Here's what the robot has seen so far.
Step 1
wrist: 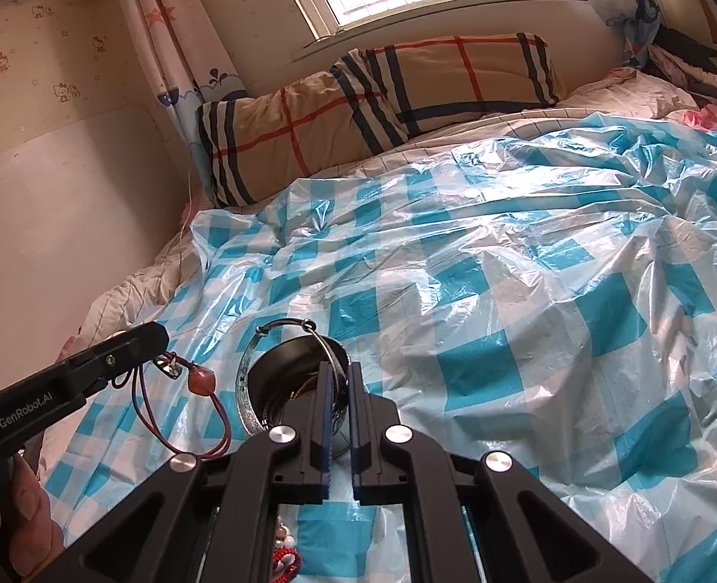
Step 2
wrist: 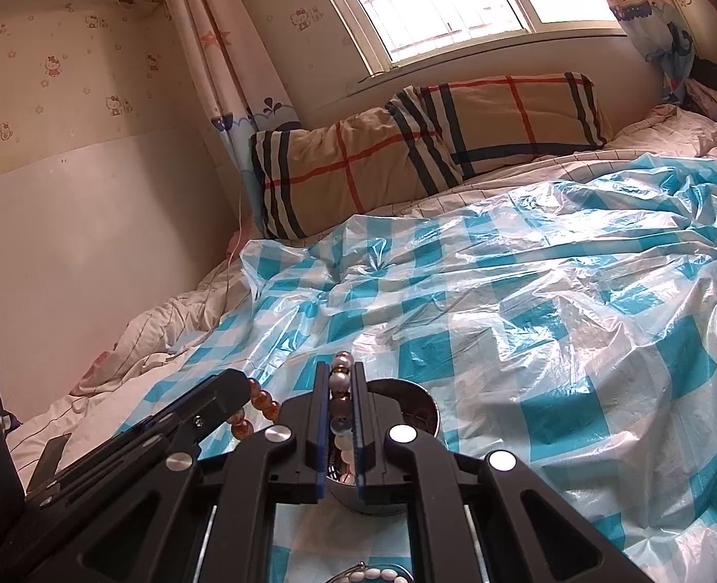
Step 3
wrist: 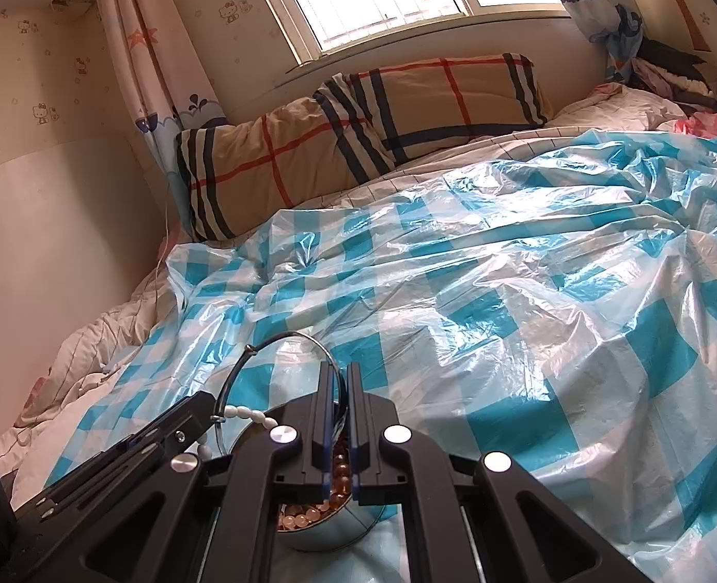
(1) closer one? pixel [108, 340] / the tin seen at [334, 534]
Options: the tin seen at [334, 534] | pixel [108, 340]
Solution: the tin seen at [334, 534]
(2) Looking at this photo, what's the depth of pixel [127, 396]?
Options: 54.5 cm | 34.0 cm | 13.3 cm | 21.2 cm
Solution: 34.0 cm
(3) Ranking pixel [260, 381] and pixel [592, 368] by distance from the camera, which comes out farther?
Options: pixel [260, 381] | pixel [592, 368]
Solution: pixel [260, 381]
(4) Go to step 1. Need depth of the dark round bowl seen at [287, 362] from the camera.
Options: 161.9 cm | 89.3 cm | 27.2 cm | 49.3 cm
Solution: 27.2 cm
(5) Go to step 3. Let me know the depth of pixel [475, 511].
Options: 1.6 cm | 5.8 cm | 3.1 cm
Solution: 5.8 cm
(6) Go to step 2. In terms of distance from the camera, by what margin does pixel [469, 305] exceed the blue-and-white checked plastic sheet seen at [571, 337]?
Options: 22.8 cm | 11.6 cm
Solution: 11.6 cm
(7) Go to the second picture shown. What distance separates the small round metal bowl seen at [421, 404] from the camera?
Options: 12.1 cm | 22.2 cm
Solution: 22.2 cm
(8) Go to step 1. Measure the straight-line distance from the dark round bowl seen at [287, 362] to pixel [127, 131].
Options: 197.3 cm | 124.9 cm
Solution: 124.9 cm
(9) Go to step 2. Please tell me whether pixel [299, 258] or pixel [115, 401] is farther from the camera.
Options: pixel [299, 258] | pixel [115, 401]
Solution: pixel [299, 258]
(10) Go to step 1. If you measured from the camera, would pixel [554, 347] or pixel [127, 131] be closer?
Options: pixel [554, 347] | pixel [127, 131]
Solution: pixel [554, 347]
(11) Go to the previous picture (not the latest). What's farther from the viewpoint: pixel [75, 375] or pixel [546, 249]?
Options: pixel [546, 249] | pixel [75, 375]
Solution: pixel [75, 375]
